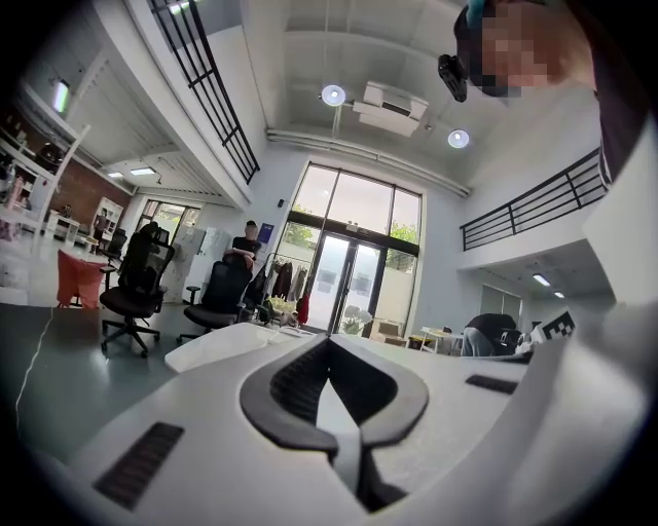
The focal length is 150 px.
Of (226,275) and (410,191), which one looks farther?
(410,191)

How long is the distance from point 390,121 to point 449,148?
2355 mm

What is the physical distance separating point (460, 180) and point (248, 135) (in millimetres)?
6521

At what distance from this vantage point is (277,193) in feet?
12.266

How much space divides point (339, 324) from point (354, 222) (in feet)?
8.723

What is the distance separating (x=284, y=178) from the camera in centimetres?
384.6

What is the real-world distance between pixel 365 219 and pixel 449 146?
3.778 meters

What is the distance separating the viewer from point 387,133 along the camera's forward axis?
3.799 meters

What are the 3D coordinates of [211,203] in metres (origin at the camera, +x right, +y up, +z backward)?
(-3.250, 1.591, -3.542)

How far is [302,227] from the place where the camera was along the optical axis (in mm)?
3954

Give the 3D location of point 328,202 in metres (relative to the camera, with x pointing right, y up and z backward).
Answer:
(-0.016, 1.627, -4.148)

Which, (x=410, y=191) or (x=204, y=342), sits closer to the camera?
(x=204, y=342)

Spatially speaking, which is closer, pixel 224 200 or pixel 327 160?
pixel 224 200

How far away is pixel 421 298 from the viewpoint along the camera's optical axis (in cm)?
357.1

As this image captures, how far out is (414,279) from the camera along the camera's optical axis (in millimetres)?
3891

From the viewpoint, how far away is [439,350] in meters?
2.647

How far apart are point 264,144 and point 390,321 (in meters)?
6.085

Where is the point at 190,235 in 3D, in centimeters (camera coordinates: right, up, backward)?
(-322.7, 59.9, -289.4)

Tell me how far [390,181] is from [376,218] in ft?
4.635

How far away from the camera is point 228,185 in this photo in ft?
8.702

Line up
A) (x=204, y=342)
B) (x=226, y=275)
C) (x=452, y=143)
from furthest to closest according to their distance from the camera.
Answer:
1. (x=452, y=143)
2. (x=226, y=275)
3. (x=204, y=342)

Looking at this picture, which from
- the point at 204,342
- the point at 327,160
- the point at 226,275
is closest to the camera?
the point at 204,342

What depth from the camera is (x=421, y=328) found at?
3443 millimetres
